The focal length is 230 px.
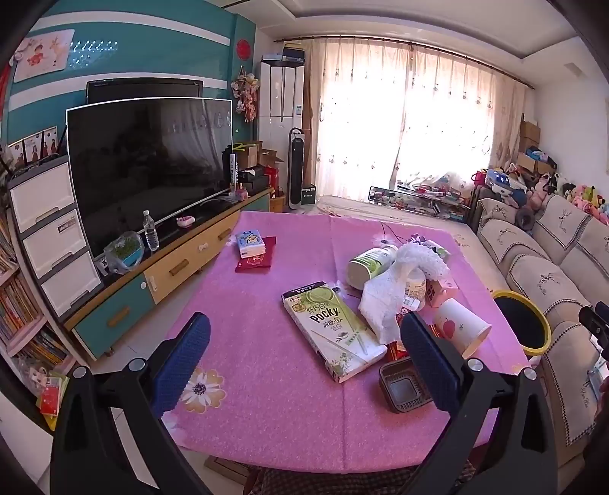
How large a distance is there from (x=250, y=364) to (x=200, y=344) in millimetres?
207

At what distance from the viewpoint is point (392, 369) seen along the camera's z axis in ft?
0.810

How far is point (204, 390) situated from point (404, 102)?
10.235ft

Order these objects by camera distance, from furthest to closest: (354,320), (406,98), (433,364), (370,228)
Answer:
(406,98), (370,228), (354,320), (433,364)

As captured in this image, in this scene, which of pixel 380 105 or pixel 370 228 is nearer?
pixel 370 228

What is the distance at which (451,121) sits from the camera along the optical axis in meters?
2.107

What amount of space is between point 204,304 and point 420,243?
1.770 feet

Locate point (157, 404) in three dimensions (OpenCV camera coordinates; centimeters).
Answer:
(-4.7, 5.0, 5.3)

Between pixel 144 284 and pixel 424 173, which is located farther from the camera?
pixel 424 173

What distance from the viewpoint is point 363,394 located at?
237 mm

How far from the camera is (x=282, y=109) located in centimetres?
227.5

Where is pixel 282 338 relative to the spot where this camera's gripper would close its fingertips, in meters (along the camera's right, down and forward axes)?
(-0.027, 0.089, 0.183)

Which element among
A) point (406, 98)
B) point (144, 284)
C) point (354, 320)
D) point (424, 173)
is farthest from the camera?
point (424, 173)

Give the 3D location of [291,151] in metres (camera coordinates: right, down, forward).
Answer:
(-0.116, -1.052, 2.346)

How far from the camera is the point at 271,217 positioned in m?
0.627

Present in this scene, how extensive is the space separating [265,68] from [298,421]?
2.832m

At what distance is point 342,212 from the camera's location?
2.268 m

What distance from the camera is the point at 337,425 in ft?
0.667

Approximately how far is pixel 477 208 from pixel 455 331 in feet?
8.310

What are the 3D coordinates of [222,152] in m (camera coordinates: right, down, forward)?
(-0.707, -0.865, 1.870)

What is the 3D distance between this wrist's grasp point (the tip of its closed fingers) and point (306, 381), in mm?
176

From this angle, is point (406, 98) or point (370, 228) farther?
point (406, 98)

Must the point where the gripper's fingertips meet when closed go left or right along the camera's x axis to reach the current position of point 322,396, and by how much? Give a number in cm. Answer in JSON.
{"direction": "right", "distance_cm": 2.4}

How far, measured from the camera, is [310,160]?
2.781 meters

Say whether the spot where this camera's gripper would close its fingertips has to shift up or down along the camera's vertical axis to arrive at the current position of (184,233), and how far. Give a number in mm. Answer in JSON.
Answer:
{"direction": "up", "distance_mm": 140}

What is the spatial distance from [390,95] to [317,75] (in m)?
0.951

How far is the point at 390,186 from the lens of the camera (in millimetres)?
2798
